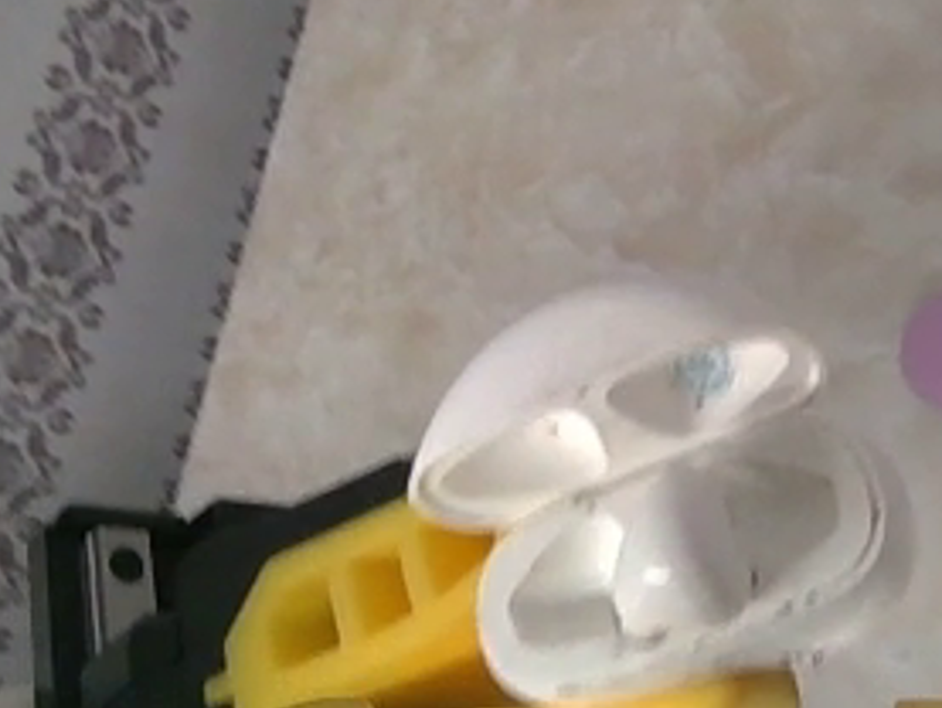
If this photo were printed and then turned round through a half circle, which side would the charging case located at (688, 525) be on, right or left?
left
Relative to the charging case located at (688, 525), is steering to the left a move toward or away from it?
away from
